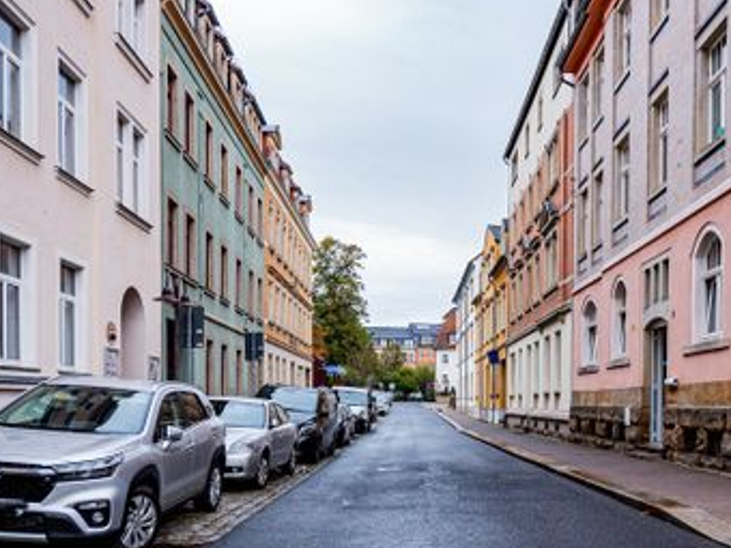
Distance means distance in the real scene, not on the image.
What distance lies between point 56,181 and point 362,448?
1255 centimetres

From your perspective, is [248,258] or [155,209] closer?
[155,209]

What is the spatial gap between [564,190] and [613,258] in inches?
349

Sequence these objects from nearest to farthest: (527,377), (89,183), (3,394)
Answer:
1. (3,394)
2. (89,183)
3. (527,377)

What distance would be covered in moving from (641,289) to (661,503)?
11404 mm

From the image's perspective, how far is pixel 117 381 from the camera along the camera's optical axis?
992cm

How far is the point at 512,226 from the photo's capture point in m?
48.9

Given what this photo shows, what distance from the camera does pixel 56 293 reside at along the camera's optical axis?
16.4m

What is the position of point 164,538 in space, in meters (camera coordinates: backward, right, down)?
(-8.95, -1.87, 2.46)

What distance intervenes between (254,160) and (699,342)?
79.2 feet

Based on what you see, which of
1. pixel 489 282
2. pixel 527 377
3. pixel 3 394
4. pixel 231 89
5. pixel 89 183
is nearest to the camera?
pixel 3 394

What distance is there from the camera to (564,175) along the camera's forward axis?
107ft

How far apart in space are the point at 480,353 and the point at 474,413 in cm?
469

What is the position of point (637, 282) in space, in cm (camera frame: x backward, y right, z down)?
(-2164, 611, 20)

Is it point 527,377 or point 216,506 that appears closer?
point 216,506

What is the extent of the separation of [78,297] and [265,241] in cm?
2400

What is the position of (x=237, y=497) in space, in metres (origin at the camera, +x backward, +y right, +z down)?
(-12.81, -1.70, 2.98)

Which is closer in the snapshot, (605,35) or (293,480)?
(293,480)

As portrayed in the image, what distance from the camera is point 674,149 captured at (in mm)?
18982

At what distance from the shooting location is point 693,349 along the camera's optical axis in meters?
17.0

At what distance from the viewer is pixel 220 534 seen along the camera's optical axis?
9289mm

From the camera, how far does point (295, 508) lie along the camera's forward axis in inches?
457

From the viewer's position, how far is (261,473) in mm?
14178
